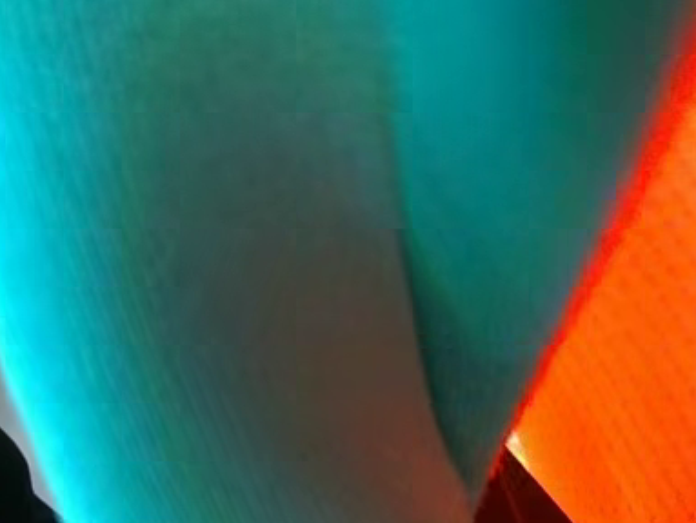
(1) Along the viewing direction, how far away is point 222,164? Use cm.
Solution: around 5.0 cm
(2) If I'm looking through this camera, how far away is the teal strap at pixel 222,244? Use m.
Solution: around 0.050 m
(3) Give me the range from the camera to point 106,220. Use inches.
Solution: around 1.9 in
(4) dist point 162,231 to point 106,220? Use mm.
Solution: around 4 mm
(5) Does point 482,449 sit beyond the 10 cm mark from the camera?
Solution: no
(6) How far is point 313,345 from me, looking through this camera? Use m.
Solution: around 0.054 m
